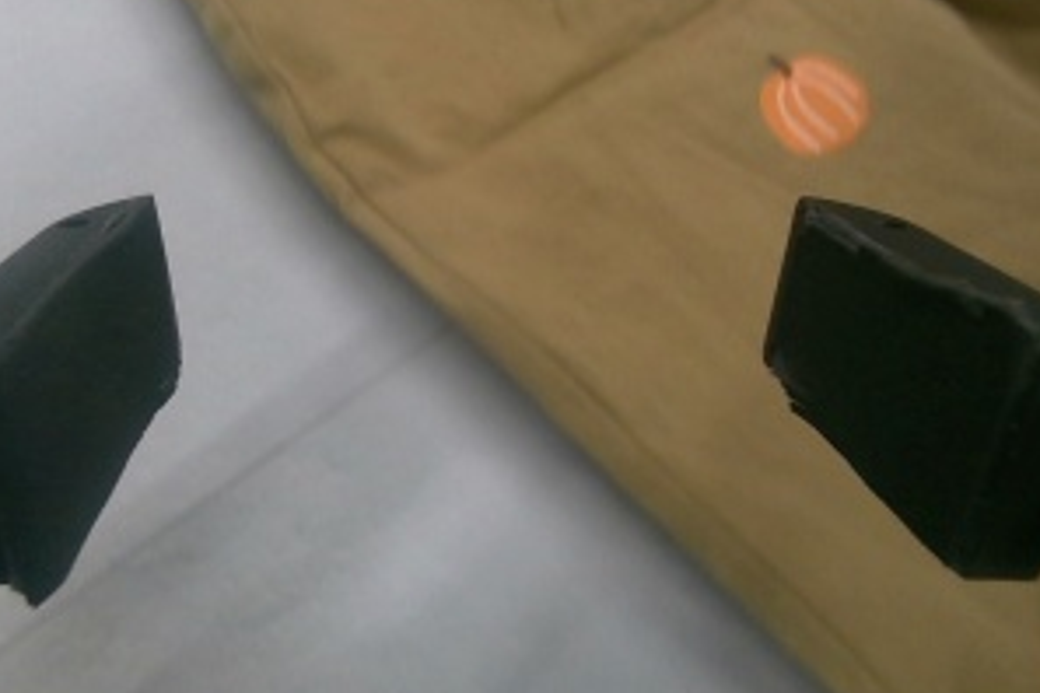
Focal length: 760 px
Along the camera's viewing axis, the orange pumpkin is 17.1 cm out.
The real width of the orange pumpkin is roughly 2.6 cm.
